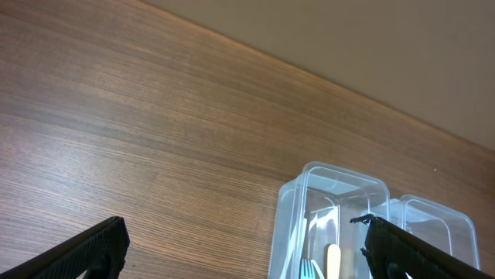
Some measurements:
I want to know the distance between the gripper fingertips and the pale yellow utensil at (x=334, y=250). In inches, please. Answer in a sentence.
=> It's 13.8 inches.
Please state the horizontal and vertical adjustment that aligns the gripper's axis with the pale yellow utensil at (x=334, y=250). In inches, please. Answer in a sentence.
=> It's 5.3 inches to the right and 9.9 inches down in the gripper's frame.
